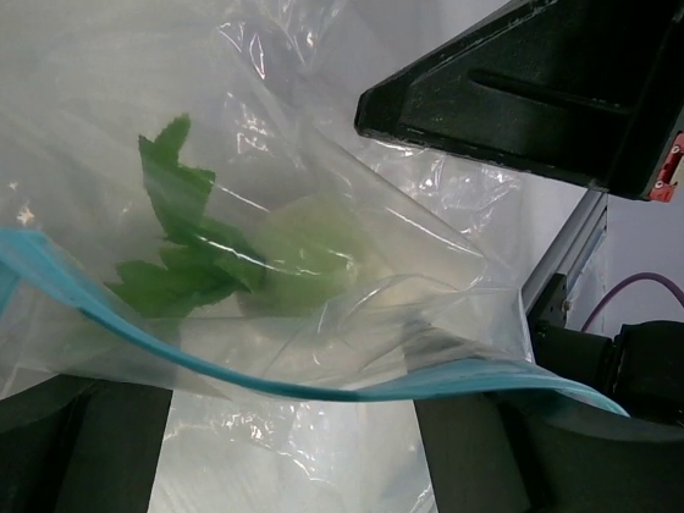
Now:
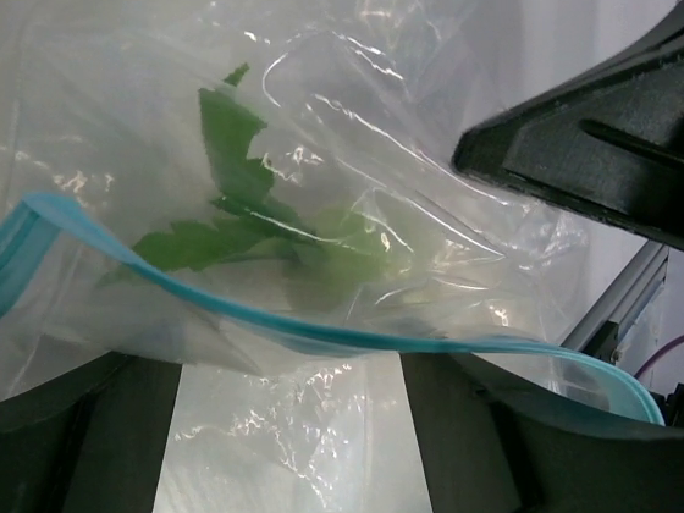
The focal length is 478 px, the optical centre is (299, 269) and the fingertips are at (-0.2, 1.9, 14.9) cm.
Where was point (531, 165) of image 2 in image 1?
[427, 118]
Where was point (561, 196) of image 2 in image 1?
[459, 145]
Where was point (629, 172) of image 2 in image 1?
[522, 116]
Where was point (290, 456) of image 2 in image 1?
[267, 436]
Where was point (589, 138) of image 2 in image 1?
[478, 87]
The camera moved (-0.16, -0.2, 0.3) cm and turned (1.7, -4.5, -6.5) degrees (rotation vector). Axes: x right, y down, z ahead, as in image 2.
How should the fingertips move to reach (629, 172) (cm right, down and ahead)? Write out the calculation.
Same point in image 1: (522, 116)
Lens distortion: too large to triangulate
Estimated depth ≈ 14.2 cm
Right of the camera = (x - centre x) · depth / focal length = (629 - 299) · 14.2 / 478 = 9.8 cm
Down from the camera = (y - centre y) · depth / focal length = (172 - 269) · 14.2 / 478 = -2.9 cm
Offset = (right, down, depth) - fingertips = (9.8, -2.9, 14.2) - (-0.2, 1.9, 14.9) = (10.0, -4.8, -0.7) cm
Is that point where the fingertips would close? no
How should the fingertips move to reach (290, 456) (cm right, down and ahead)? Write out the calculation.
Same point in image 1: (267, 436)
Lens distortion: small
Without the rotation = (267, 436) rotated by (-1.7, 4.5, 6.5) degrees = (285, 449)
Disparity in y = 449 - 456 = -7 px, too small to triangulate
Estimated depth ≈ 19.9 cm
Right of the camera = (x - centre x) · depth / focal length = (290 - 299) · 19.9 / 478 = -0.4 cm
Down from the camera = (y - centre y) · depth / focal length = (456 - 269) · 19.9 / 478 = 7.8 cm
Offset = (right, down, depth) - fingertips = (-0.4, 7.8, 19.9) - (-0.2, 1.9, 14.9) = (-0.2, 5.9, 5.0) cm
Is that point where the fingertips would close? no
